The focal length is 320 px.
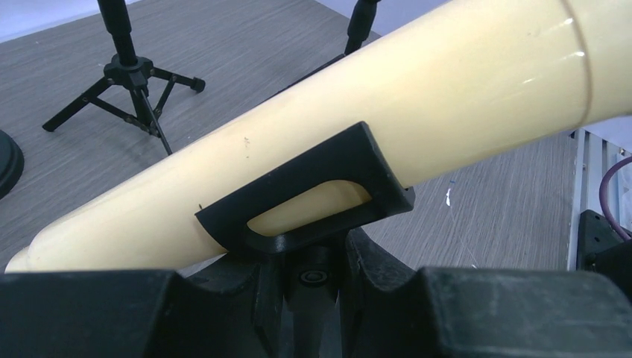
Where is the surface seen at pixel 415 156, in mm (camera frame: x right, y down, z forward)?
(20, -5, 64)

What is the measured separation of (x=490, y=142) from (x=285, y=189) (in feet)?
0.137

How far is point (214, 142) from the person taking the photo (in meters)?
0.076

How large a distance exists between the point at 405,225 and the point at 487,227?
0.107 meters

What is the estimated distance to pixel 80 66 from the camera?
393 mm

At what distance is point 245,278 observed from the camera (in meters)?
0.073

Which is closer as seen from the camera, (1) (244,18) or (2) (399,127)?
(2) (399,127)

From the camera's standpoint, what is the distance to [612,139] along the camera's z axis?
1.795 feet

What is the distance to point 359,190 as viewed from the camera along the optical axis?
6.9cm

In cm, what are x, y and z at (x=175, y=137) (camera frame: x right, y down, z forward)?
(-15.8, -4.9, 36.1)

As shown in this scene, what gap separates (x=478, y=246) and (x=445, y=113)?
35.1 cm

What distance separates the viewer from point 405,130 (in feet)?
0.203

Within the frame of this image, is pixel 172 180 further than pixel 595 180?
No

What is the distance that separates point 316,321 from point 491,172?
410 millimetres

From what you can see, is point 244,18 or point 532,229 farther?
point 244,18

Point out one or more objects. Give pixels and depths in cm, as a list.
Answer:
- cream microphone (373,127): 6.3 cm

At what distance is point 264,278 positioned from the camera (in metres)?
0.079

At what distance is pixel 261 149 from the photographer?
2.72 inches
